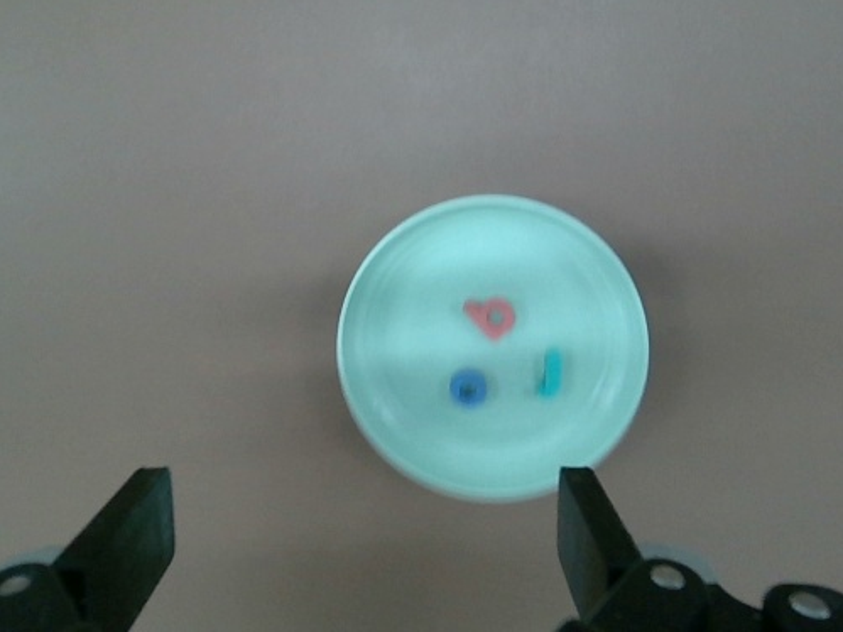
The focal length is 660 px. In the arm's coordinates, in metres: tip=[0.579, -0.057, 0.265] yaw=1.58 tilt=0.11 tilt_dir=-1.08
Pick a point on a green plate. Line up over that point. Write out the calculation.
Green plate: pixel (492, 340)
Spot straight below the gripper: (433, 271)
Offset right in the picture ≈ 0.039 m
Offset up in the picture ≈ -0.047 m
Picture right, in the arm's axes = (cos(yaw), sin(yaw)) = (cos(1.58), sin(1.58)) = (-0.009, 1.000)
Picture up, in the arm's axes = (-sin(yaw), cos(yaw)) = (-1.000, -0.009)
Move = offset right * picture right + offset up * picture up = 0.039 * (-0.009, 1.000) + (-0.047) * (-1.000, -0.009) = (0.047, 0.039) m
Goal = tip + move = (0.579, -0.057) + (0.047, 0.039) = (0.626, -0.018) m
Distance to move = sqrt(0.047^2 + 0.039^2) = 0.061 m
Lined up already (within 0.02 m)? 0.061 >= 0.02, so no
